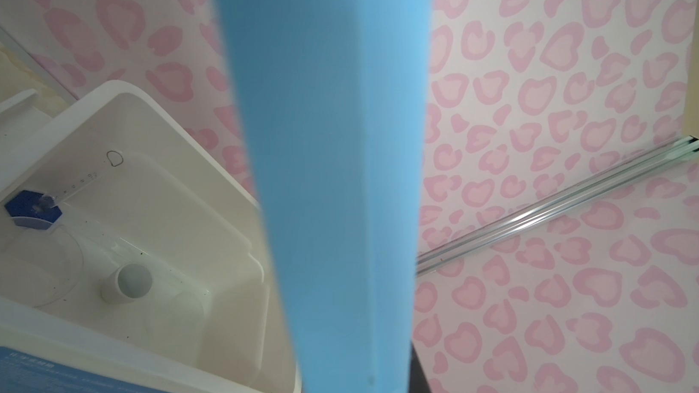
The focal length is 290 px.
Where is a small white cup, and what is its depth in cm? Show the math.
Location: (127, 284)
Endpoints: (119, 268), (133, 301)
Apparent size = √((133 - 119)² + (301 - 268)²) = 36 px
True size ≈ 4.1 cm
Distance from the camera = focal length · true size / apparent size = 290 · 4.1 / 36 = 33.0 cm
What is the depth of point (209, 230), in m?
0.423
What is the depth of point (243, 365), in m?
0.380
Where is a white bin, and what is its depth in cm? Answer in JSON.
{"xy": [164, 212], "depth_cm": 39.0}
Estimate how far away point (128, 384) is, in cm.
24.2
